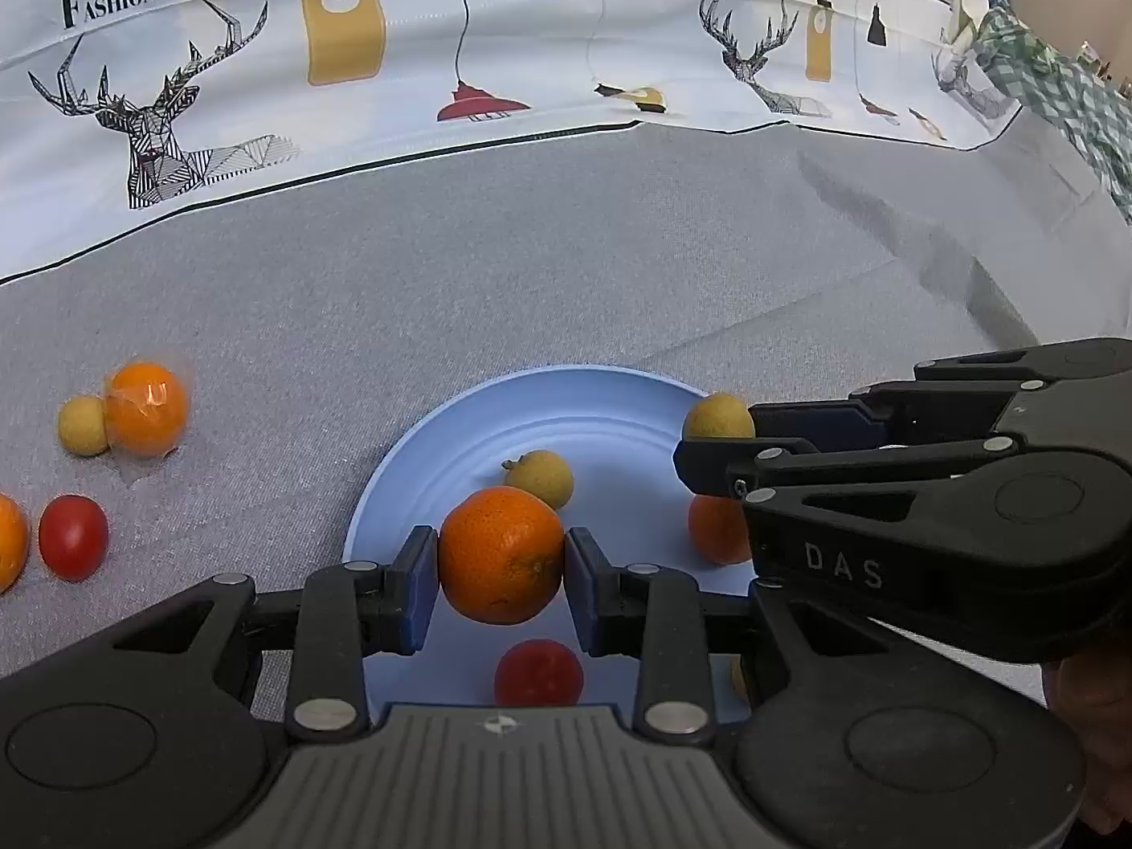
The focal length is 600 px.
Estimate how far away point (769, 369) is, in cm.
30.9
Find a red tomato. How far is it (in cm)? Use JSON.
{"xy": [537, 670], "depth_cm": 17.8}
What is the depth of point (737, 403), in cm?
19.3
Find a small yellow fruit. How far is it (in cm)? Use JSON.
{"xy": [83, 425], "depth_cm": 20.8}
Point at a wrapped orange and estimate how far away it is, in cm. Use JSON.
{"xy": [145, 407], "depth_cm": 20.7}
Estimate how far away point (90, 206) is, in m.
0.32
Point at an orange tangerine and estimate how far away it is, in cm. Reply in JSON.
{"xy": [500, 555], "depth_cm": 14.1}
